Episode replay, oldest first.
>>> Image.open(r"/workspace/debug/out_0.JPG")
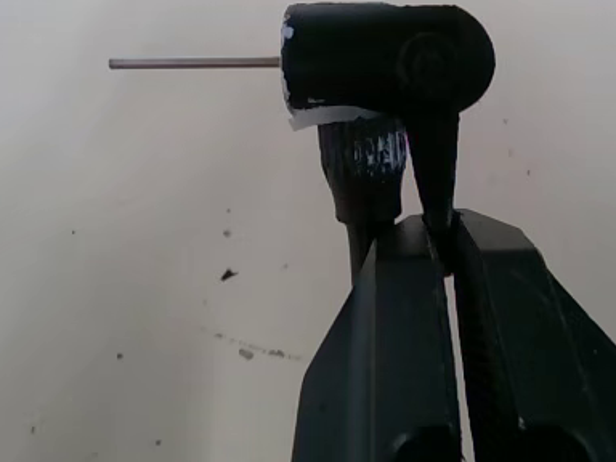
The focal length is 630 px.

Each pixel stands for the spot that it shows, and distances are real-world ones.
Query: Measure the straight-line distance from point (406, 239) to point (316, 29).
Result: around 3.2cm
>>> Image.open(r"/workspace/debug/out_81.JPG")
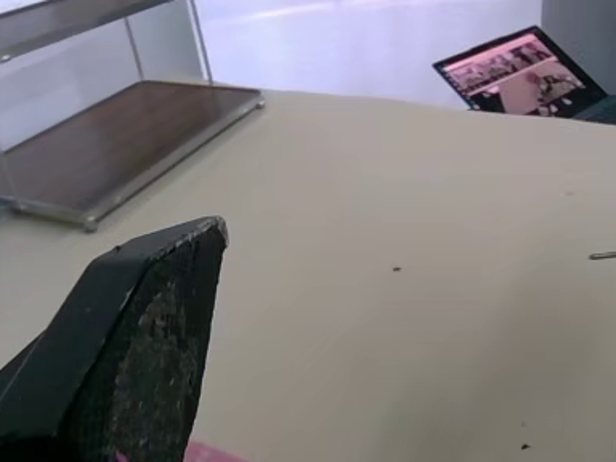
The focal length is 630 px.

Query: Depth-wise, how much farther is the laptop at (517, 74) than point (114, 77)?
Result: around 15.3cm
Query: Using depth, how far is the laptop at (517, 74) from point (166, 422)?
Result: around 106.0cm
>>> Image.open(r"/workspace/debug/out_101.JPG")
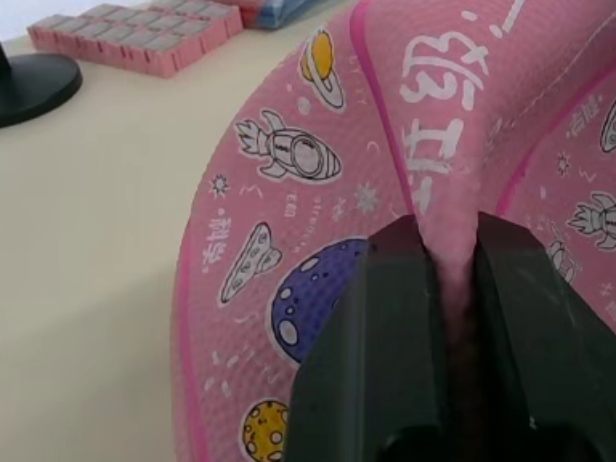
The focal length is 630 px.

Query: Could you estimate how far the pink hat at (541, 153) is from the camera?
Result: around 12.3cm
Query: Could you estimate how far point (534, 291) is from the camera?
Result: around 7.0cm
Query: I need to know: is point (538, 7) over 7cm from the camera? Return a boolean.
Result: true
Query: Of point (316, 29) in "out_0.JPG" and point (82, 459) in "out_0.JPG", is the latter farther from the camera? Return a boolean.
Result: true
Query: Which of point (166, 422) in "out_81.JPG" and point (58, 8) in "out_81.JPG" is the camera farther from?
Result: point (58, 8) in "out_81.JPG"
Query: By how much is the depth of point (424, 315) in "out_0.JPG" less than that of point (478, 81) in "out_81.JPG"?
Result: 96.2cm
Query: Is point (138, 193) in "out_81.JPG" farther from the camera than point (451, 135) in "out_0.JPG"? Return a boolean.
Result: true
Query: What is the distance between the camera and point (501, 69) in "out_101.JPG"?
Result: around 9.9cm
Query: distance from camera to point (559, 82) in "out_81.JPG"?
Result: around 101.7cm
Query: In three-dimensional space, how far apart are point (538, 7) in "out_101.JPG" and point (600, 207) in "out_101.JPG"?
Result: around 5.1cm
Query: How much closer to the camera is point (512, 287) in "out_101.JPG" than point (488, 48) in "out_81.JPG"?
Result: 97.3cm
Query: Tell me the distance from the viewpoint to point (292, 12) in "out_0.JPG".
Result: around 8.8cm
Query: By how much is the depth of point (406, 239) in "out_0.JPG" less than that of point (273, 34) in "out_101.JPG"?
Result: 41.2cm
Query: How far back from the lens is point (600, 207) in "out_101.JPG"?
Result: around 13.4cm
